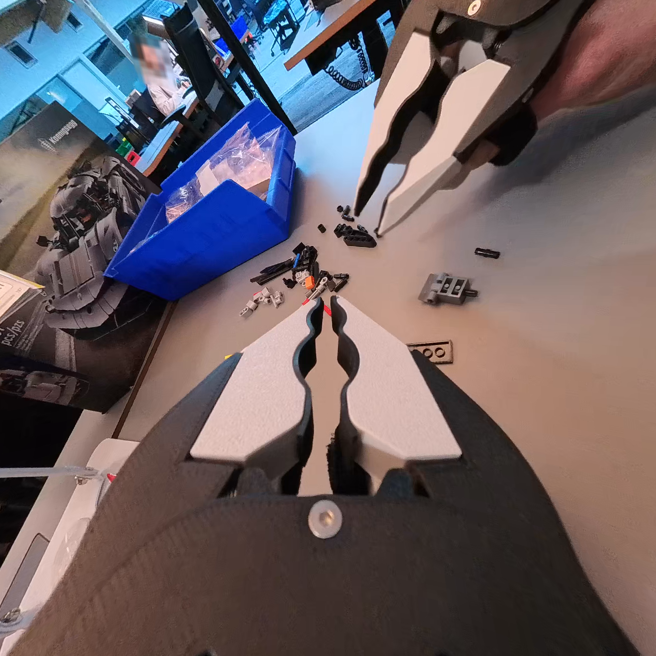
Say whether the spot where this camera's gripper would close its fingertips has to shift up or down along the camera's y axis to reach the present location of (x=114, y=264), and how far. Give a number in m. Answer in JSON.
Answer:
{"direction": "up", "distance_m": 0.085}

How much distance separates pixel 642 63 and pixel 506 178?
0.083 metres

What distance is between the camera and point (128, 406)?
399 mm

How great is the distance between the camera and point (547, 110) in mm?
162

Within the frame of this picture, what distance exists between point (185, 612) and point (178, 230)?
1.254ft

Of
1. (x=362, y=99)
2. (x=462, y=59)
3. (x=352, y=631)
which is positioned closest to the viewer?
(x=352, y=631)

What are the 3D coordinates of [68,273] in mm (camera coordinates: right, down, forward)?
(-363, -76, 385)

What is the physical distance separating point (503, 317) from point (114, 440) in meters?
0.469

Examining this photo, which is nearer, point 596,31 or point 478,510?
point 478,510

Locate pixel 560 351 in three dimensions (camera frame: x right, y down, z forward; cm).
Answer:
(12.9, 1.3, 15.3)

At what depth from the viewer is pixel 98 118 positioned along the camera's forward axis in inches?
188.84

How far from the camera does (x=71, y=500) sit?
35.5 cm

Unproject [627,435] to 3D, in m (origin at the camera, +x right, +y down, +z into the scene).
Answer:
(0.136, 0.049, 0.125)

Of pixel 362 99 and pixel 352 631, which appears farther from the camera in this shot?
pixel 362 99

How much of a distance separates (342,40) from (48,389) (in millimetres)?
1632

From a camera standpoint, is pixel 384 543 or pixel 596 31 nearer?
pixel 384 543

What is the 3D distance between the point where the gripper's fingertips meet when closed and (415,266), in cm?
11.7

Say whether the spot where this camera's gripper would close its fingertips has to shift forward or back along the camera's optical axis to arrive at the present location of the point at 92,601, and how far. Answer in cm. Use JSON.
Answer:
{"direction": "back", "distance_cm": 11.1}

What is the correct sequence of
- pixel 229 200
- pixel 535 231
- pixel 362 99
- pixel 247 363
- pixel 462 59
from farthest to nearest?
pixel 362 99
pixel 229 200
pixel 535 231
pixel 462 59
pixel 247 363

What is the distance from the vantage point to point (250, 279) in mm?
368

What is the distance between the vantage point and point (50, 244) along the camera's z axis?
14.79 inches

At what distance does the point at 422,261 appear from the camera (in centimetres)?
23.3

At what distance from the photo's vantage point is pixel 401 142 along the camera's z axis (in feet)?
0.644

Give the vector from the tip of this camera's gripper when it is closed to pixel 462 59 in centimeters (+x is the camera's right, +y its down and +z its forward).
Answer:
(8.1, -14.7, 1.5)

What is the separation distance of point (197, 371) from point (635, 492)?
370 mm

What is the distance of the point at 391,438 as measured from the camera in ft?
0.219
